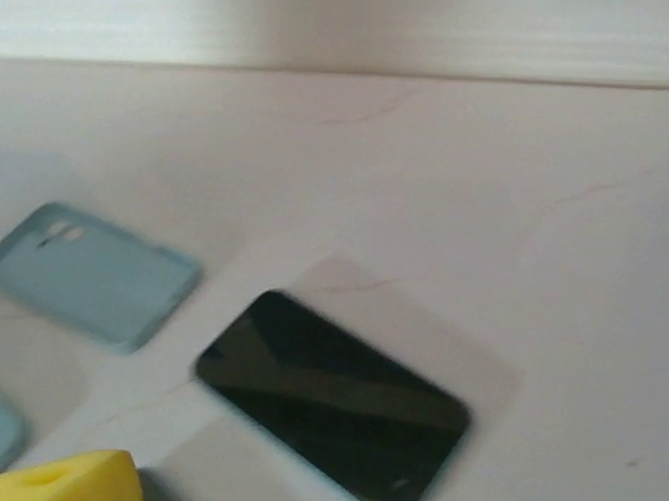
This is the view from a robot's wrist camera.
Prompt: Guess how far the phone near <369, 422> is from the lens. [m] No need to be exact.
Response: Measured from the camera, the phone near <369, 422> is 0.27 metres away.

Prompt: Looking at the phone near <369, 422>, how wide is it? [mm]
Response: The width of the phone near <369, 422> is 67 millimetres.

